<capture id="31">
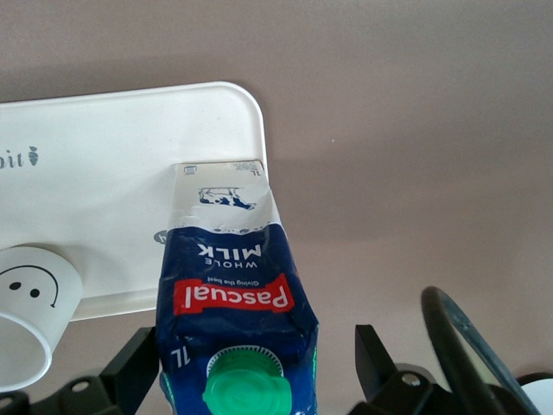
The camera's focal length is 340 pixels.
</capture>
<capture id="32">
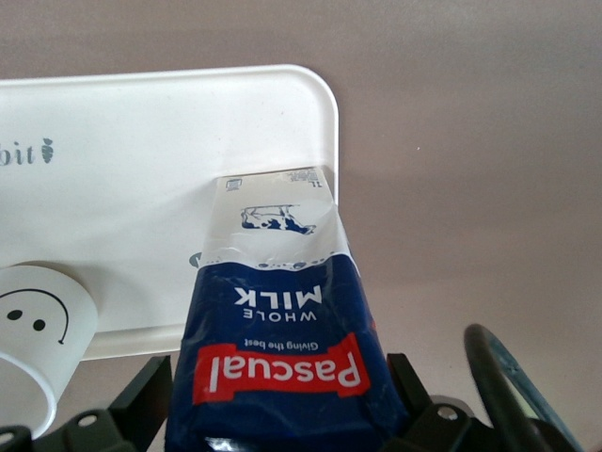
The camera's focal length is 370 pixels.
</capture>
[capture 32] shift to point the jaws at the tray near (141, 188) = Left 0.104 m / up 0.076 m
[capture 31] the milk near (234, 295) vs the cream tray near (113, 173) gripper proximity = The milk
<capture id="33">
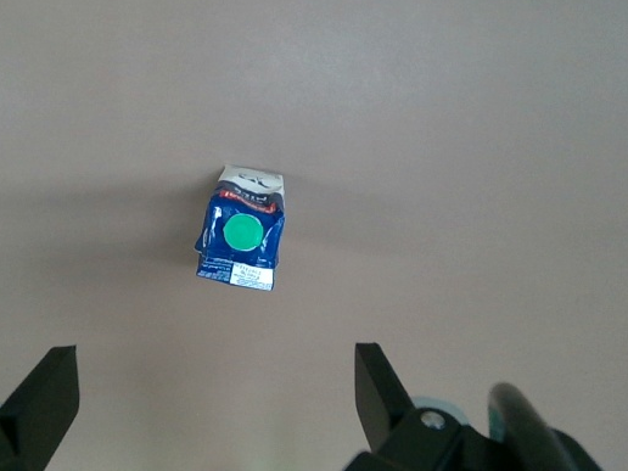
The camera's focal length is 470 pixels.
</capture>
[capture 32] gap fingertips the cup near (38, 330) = 0.172 m
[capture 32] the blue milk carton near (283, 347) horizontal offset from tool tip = Right 0.004 m
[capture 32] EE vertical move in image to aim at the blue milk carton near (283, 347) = Up
